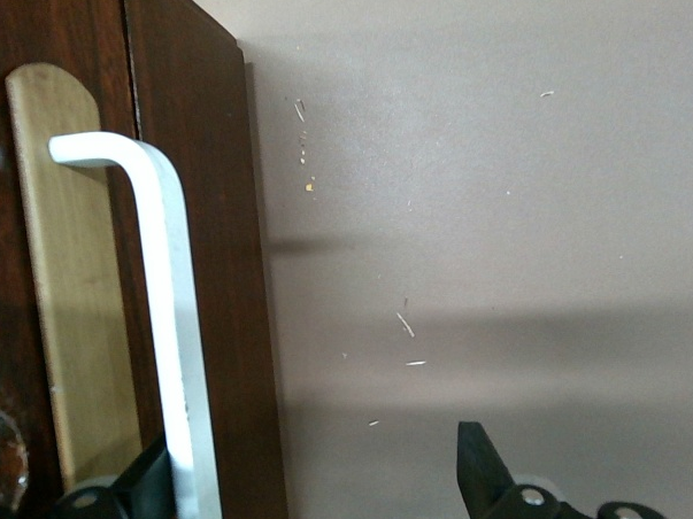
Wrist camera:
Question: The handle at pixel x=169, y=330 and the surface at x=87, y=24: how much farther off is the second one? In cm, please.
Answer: About 2.1 cm

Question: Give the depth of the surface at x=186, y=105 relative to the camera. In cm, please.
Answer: About 19.9 cm

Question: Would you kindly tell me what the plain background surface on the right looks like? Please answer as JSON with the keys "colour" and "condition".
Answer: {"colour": "greyish beige", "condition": "marked with small scuffs and chips"}

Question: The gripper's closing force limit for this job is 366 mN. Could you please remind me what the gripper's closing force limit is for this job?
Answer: The closing force limit is 366 mN.

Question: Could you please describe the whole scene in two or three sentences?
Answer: A dark brown wooden panel stands on the left, with a light wooden plate and a long, pale bent bar handle attached to it. Beside it is a plain greyish wall-like surface with a few scuffs and chips. Black gripper parts are visible along the bottom edge.

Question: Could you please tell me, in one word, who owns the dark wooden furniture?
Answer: Unknown

